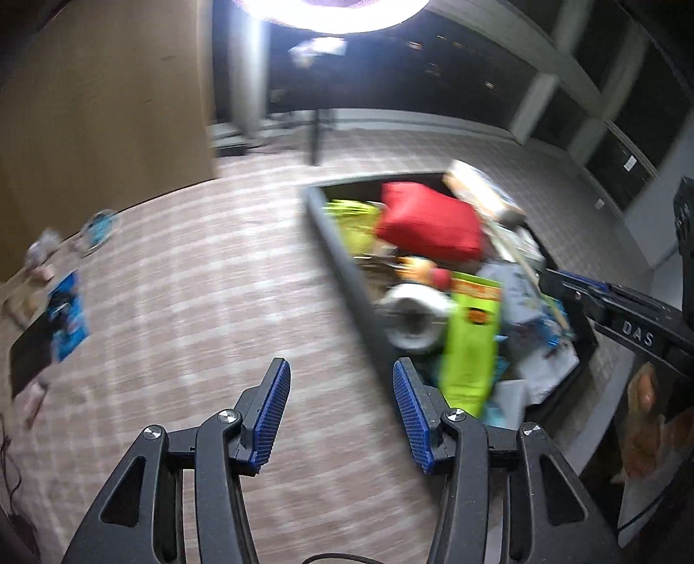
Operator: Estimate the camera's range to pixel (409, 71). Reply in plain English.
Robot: Around 386 millimetres.
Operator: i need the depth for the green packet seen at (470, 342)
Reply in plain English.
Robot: Around 206 millimetres.
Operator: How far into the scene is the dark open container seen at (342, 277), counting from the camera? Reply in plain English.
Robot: 261 millimetres, roughly.
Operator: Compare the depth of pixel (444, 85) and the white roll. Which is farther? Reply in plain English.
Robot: Pixel (444, 85), I'd say.
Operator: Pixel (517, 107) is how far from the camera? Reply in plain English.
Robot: 488 millimetres.
